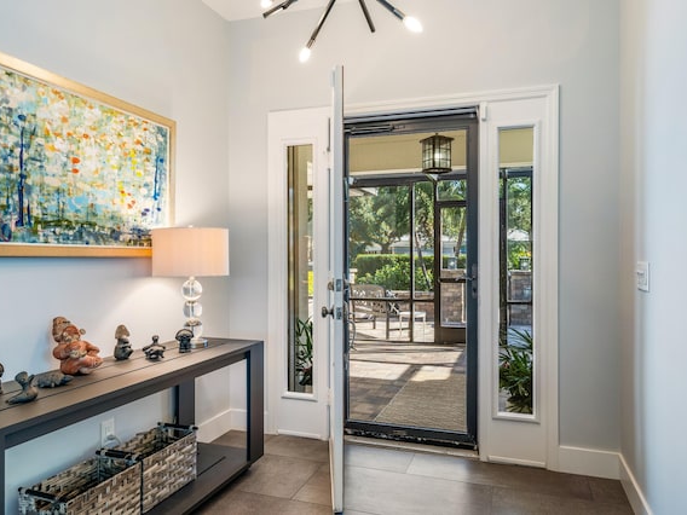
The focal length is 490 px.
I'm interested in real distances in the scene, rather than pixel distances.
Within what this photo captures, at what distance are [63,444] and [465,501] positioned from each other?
1.89m

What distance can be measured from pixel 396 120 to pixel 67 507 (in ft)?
8.78

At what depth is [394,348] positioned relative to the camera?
16.2ft

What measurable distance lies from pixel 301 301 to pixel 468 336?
1134 millimetres

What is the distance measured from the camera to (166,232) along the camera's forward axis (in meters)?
2.54

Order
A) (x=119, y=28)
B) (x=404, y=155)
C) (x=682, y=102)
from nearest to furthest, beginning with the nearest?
(x=682, y=102), (x=119, y=28), (x=404, y=155)

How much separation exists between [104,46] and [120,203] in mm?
767

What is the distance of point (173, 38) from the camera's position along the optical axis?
2.90m

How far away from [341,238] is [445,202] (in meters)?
1.89

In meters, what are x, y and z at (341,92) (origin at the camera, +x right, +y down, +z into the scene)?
(-0.01, -0.80, 2.38)

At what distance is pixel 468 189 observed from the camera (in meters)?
3.09

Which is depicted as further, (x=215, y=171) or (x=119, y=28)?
(x=215, y=171)

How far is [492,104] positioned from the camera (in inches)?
115

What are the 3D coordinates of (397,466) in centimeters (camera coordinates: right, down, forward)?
(31, 121, 286)

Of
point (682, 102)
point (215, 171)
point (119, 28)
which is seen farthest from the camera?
point (215, 171)

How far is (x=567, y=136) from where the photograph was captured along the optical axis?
2789mm

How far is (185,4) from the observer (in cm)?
300

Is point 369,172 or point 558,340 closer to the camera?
point 558,340

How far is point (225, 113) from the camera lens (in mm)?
3443

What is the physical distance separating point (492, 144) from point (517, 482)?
6.23 ft

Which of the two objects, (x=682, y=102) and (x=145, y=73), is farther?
(x=145, y=73)

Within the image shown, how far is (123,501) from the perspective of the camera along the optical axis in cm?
198

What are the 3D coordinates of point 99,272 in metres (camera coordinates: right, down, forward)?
(-1.17, 0.07, 2.35)
